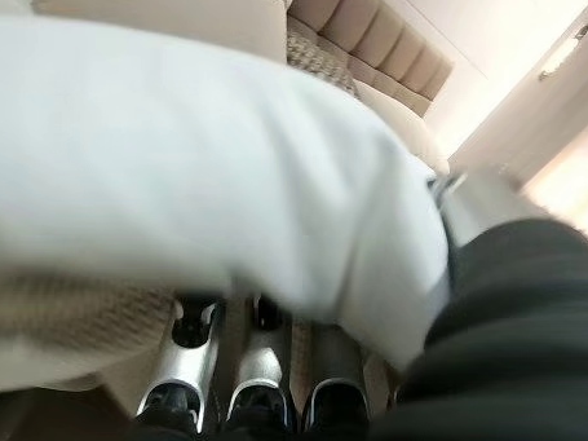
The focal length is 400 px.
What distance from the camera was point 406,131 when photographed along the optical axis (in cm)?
150.0

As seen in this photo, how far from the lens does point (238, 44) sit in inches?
38.43

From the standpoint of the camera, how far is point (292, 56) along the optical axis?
3.696ft

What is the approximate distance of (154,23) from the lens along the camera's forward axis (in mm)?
826
